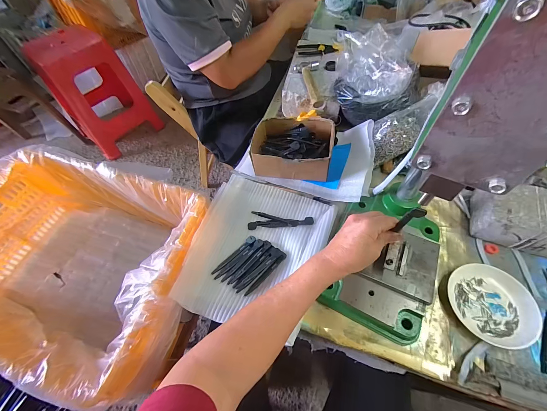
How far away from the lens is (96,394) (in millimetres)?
312

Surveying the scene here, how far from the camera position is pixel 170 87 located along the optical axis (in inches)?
31.33

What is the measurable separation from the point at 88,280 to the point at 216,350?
0.496 meters

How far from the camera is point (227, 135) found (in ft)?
2.594

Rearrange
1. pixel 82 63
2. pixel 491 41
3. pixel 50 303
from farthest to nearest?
pixel 82 63, pixel 50 303, pixel 491 41

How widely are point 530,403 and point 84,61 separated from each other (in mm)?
1548

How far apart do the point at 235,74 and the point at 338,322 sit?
24.01 inches

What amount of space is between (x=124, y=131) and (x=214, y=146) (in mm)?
735

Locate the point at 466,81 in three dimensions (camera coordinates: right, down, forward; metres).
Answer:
(0.124, -0.080, 0.159)

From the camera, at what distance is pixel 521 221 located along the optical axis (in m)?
0.393

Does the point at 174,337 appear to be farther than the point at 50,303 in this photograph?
No

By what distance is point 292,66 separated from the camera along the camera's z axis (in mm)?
605

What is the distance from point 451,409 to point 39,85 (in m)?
2.217

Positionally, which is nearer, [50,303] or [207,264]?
[207,264]

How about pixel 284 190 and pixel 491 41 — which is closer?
pixel 491 41

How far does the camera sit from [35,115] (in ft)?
4.259

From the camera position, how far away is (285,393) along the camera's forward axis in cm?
75.7

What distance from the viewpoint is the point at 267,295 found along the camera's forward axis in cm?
30.3

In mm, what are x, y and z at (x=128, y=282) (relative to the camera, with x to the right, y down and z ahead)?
(-241, 128, 410)

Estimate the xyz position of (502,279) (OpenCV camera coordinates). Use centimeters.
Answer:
(36.7, 11.8, 39.5)

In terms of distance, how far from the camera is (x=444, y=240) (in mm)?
458

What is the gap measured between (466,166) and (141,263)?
495 mm

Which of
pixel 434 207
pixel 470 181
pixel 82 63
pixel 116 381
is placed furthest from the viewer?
pixel 82 63
